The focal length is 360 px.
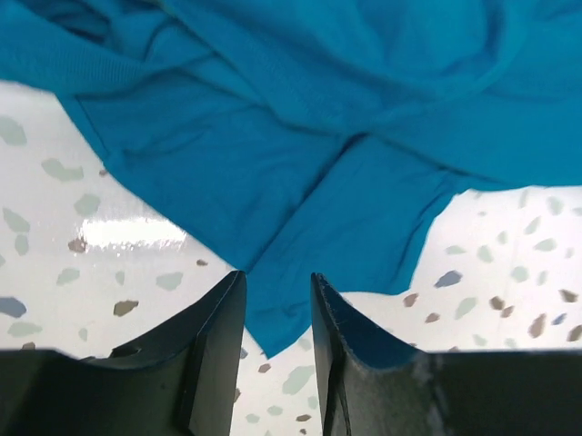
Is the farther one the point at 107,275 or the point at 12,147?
the point at 107,275

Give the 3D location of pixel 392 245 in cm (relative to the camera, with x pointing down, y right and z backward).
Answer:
(1.6, 6.1, -22.6)

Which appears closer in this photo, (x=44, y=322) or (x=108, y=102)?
(x=108, y=102)

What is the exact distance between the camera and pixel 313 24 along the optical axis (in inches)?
6.97

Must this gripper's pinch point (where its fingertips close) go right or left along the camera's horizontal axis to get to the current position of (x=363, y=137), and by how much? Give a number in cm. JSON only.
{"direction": "right", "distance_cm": 4.7}

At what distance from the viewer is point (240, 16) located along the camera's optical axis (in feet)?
0.57

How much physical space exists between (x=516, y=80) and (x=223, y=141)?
17.8 cm

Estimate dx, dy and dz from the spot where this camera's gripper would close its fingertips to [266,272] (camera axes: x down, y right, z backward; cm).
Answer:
(0.7, -1.0, -6.4)

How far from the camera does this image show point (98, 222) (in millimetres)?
192

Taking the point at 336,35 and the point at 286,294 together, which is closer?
the point at 336,35

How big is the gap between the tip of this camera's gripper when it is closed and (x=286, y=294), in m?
0.07

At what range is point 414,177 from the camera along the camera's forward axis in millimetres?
217

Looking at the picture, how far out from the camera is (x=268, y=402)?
0.24 meters

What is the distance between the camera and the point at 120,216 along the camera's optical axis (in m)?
0.19

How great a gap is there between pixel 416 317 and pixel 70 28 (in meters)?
0.26

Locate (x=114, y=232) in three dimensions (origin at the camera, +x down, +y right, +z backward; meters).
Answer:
(0.007, -0.101, -0.195)

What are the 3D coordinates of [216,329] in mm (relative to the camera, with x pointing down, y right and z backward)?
(28, -20, -90)

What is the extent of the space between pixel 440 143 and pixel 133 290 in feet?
0.66

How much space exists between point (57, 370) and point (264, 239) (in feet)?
0.57

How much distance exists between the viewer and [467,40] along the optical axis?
188mm

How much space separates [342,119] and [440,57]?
6.2 centimetres

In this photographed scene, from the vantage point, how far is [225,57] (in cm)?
17.9

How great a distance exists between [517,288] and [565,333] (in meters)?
0.07

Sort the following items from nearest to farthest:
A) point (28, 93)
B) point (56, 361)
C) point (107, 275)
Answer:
point (56, 361), point (28, 93), point (107, 275)

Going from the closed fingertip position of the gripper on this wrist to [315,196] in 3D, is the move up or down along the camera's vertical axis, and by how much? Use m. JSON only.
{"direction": "up", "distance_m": 0.039}

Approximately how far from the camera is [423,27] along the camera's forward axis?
187mm

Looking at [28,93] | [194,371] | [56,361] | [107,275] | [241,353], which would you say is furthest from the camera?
[241,353]
